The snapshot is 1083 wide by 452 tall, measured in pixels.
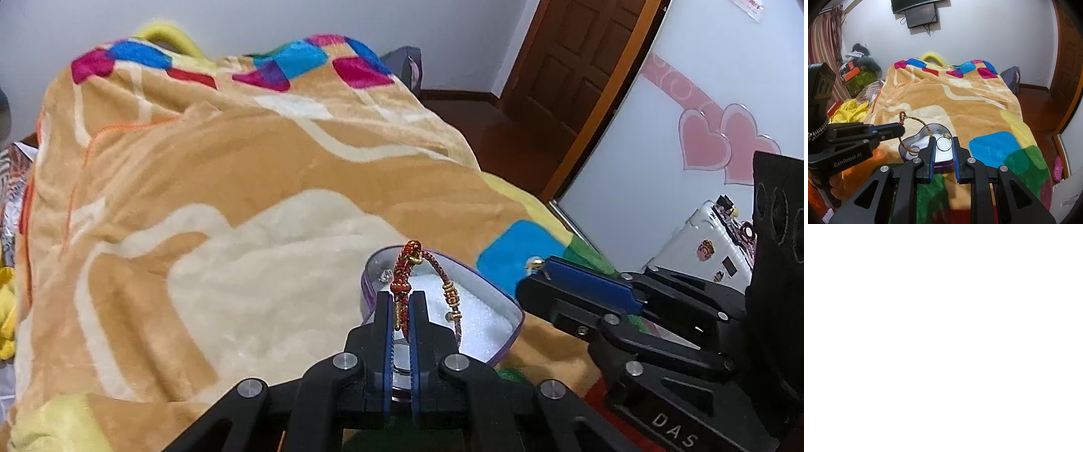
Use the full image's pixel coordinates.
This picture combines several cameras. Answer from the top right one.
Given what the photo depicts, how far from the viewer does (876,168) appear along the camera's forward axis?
16.7cm

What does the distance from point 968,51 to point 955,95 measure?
119.3 cm

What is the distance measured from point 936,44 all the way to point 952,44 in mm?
209

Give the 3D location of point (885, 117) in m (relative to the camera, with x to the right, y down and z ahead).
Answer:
(-0.168, 0.011, 0.289)

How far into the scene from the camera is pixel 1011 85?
41.65 inches

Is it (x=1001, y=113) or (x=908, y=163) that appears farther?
(x=1001, y=113)

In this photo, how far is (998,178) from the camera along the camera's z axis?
5.8cm

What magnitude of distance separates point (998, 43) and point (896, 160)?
5.083 feet

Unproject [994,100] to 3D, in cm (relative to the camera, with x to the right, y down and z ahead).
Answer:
(22.6, -6.0, 41.2)

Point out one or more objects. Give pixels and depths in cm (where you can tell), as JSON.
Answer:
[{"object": "heart-shaped purple tin", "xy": [911, 138], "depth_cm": 19.2}, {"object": "silver ring", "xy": [914, 149]}, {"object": "thin gold ring", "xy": [944, 143]}]

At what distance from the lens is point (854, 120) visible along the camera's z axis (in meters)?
0.45

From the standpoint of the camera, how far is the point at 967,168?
72 mm

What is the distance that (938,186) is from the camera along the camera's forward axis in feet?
0.45

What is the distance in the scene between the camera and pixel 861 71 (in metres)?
1.18

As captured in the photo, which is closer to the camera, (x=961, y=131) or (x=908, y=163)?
(x=908, y=163)

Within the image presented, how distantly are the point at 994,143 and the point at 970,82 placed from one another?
17.56 inches

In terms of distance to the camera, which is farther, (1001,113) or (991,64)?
(991,64)

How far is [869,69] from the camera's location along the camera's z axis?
52.73 inches
